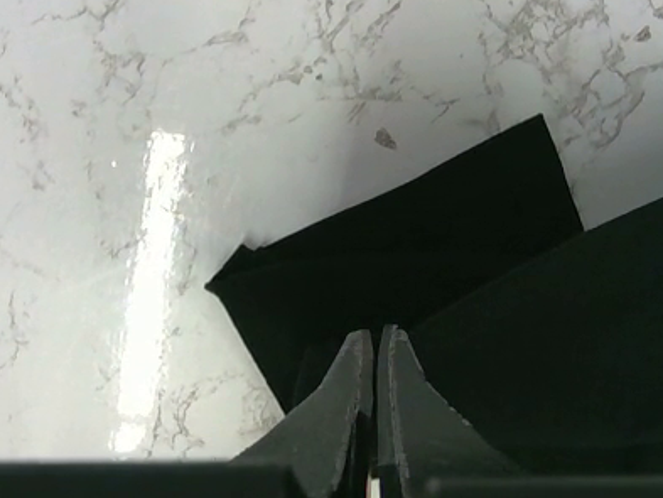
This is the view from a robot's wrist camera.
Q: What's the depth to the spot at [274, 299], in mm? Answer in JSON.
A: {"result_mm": 288}
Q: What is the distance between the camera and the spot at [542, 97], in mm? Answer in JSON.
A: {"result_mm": 289}
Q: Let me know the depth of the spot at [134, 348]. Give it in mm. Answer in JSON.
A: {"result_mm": 290}
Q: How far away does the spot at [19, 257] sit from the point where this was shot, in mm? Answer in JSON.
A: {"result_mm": 280}
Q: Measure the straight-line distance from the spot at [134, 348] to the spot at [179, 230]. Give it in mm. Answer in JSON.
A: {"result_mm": 55}
